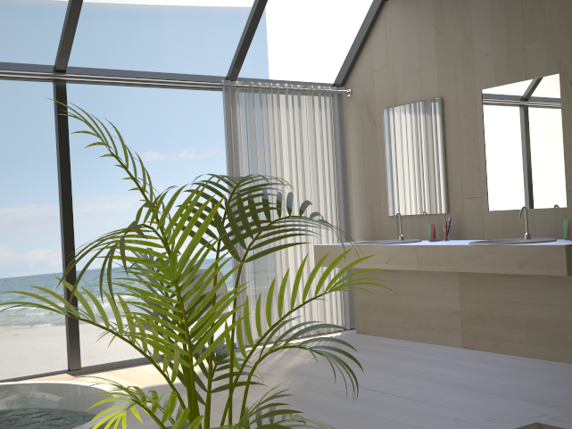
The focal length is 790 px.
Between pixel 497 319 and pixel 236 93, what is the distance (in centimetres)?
260

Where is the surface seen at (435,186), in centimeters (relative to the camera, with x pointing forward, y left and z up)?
(599, -113, 21)

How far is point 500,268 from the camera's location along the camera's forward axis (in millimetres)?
4860

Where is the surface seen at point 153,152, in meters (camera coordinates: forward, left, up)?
(16.28, 2.73, 1.29)

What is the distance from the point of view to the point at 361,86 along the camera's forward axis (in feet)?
21.9

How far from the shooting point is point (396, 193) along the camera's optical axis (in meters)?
6.35

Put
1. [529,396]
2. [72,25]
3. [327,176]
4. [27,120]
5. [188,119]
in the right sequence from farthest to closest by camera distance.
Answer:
[188,119], [27,120], [327,176], [72,25], [529,396]

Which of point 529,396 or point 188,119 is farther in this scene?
point 188,119

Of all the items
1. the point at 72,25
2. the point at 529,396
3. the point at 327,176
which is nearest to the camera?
the point at 529,396

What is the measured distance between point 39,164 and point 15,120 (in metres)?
0.95

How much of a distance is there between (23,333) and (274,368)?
11.2 m

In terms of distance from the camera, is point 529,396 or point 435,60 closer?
point 529,396

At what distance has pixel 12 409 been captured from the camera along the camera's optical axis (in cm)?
447

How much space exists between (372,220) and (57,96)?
2.73 meters

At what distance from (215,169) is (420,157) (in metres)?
10.9

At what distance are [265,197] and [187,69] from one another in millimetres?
14817

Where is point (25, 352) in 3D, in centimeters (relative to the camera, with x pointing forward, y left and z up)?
(1528, 501, -266)

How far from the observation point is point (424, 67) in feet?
19.9

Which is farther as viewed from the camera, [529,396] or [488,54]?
[488,54]

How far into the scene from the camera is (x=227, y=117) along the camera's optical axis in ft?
20.1

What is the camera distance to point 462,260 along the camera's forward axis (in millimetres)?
5114

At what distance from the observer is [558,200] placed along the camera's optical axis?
5.12m

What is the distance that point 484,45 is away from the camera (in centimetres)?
556
